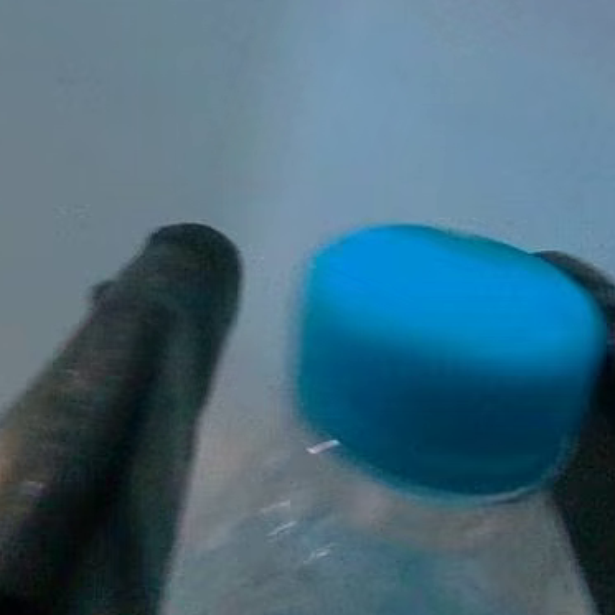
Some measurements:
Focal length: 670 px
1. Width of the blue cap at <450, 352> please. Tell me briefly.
roughly 31 millimetres
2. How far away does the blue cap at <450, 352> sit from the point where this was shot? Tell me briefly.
66 millimetres from the camera.
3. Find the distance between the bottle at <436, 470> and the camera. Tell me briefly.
It's roughly 68 millimetres from the lens.
